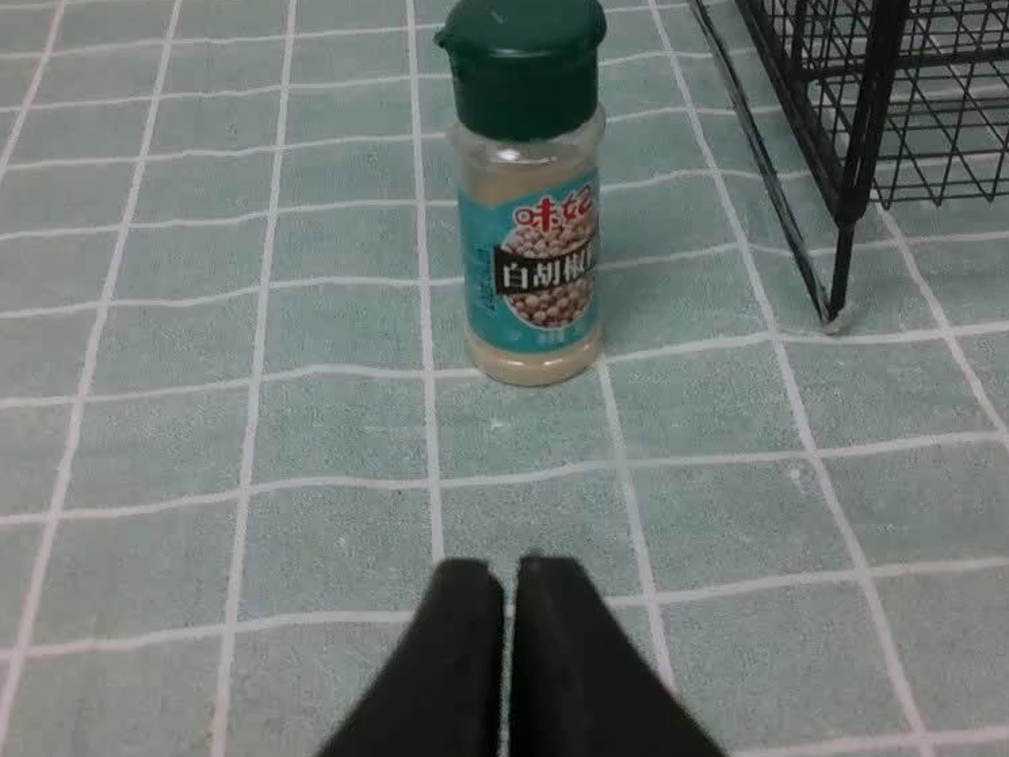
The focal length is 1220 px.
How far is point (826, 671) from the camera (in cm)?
26.2
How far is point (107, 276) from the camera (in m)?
0.367
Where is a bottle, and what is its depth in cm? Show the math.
Location: (528, 179)
Opposite edges: (457, 181), (597, 184)
Apparent size = sqrt((597 - 457)**2 + (184 - 181)**2) = 140 px
Actual size ~ 3.4 cm
Depth = focal length * actual size / apparent size = 1220 * 3.4 / 140 = 29.6 cm
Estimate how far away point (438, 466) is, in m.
0.307
